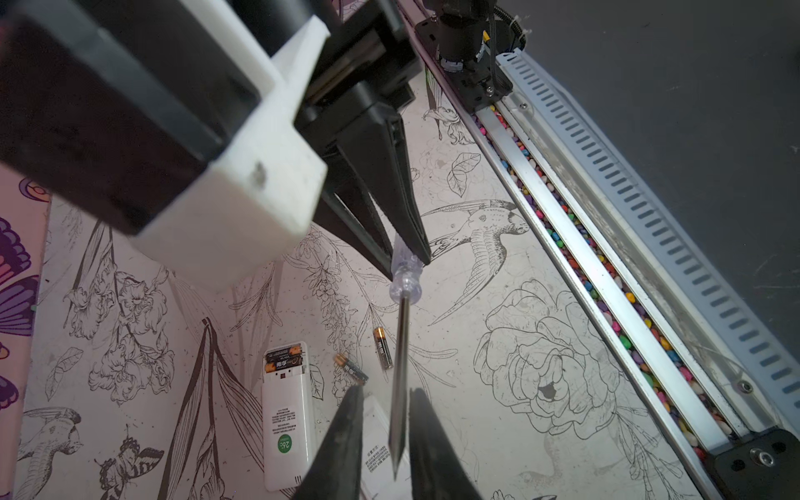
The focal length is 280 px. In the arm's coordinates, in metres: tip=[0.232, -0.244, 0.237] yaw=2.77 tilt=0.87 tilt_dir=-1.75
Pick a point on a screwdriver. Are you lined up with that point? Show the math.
Screwdriver: pixel (406, 264)
Going straight down, the gripper lands at: (428, 378)
Gap right in the image ≈ 0.006 m, ignoring height (the point only appears left of the landing spot because of the viewpoint)
Gap up in the image ≈ 0.058 m
Image right, in the arm's axes = (cos(yaw), sin(yaw)) = (cos(2.77), sin(2.77)) = (-0.932, 0.363)
Image up, in the arm's axes = (-sin(yaw), cos(yaw)) = (-0.363, -0.932)
Move = gap right · image right + gap up · image up = 0.006 · (-0.932, 0.363) + 0.058 · (-0.363, -0.932) = (-0.027, -0.052) m
Target = tip + move = (0.232, -0.244) + (-0.027, -0.052) = (0.205, -0.296) m
Distance to move = √((-0.027)² + (-0.052)²) = 0.059 m
Lined up (within 0.02 m)? 0.059 ≥ 0.02, so no
